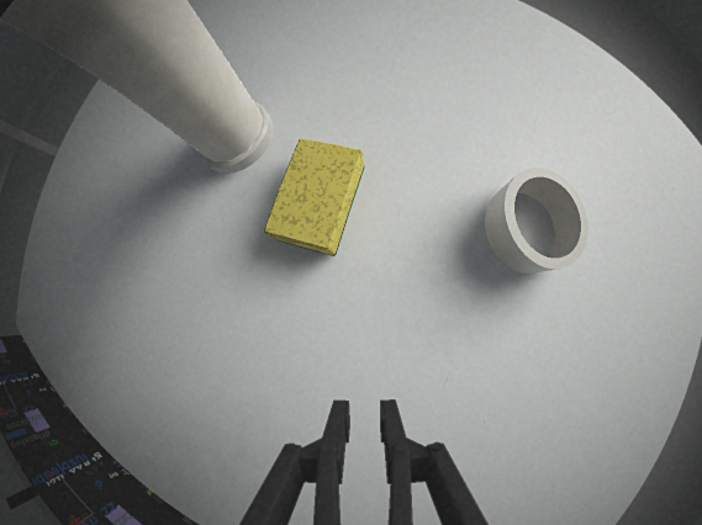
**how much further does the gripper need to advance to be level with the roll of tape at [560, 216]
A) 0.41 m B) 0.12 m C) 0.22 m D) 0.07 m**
B)

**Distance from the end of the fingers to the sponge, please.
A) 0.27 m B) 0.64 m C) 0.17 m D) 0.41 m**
C)

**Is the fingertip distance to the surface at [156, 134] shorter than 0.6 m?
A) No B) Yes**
B)

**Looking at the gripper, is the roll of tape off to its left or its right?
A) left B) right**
B)

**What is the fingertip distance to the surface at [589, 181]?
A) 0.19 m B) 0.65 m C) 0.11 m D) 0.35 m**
D)

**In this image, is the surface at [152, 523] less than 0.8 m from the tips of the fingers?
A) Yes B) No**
A)

